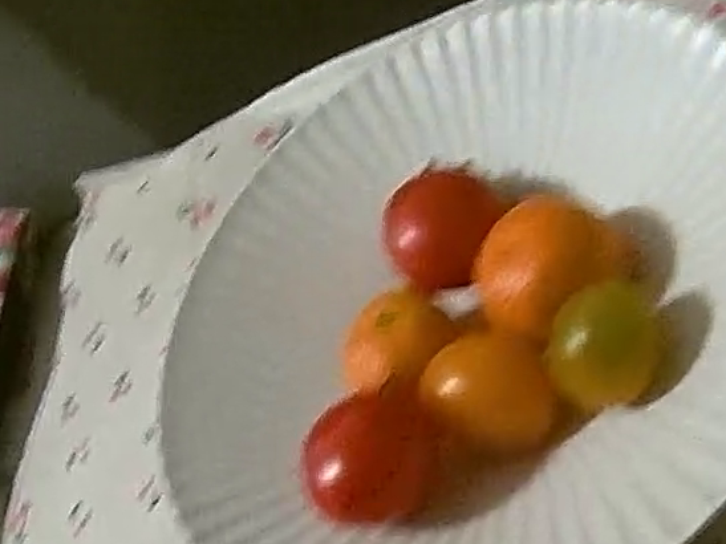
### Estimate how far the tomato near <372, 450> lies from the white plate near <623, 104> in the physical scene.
13.0 cm

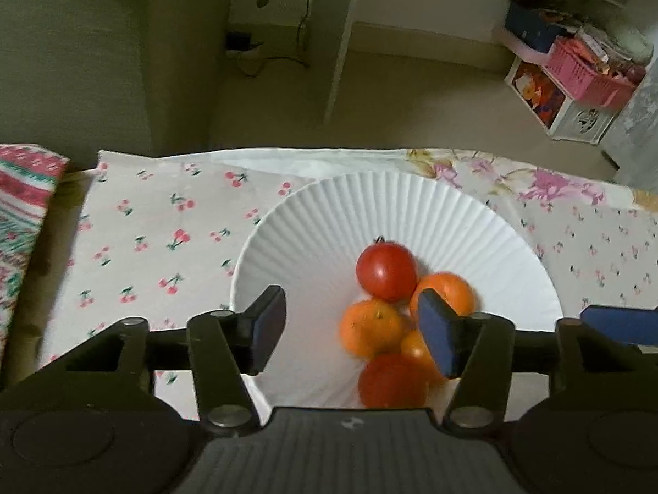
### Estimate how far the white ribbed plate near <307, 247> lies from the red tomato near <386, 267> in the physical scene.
5.2 cm

